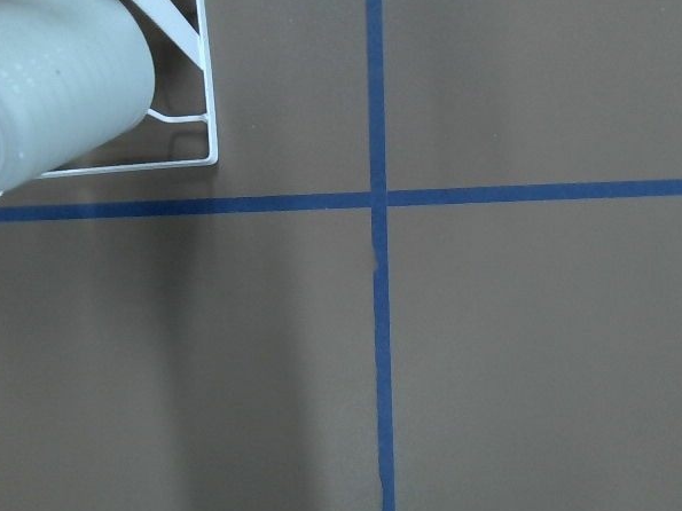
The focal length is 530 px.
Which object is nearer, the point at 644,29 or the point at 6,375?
the point at 644,29

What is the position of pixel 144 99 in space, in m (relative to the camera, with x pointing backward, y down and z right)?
(-0.245, -0.072, -0.091)

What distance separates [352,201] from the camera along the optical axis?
333 millimetres

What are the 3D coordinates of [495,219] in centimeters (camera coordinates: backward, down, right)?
(-33.1, -2.2, 9.6)

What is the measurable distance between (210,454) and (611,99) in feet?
1.11

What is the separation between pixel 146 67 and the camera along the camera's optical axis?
0.784 feet

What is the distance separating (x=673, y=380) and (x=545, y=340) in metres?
0.08

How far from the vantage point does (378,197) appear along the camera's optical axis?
333mm

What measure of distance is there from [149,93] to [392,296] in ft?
0.60

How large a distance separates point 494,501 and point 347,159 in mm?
239

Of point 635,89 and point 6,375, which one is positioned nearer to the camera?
point 635,89

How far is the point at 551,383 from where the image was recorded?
0.34 m

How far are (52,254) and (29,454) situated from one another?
136 mm

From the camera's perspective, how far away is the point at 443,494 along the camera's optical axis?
343mm

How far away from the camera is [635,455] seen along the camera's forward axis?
337 mm

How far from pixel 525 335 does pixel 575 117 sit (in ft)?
0.45

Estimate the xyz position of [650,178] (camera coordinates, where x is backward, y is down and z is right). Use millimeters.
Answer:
(-325, -47, 189)

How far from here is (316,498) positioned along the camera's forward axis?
0.35 metres

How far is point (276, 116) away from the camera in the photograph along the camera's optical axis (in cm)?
33.2

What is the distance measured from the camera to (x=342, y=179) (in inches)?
13.11
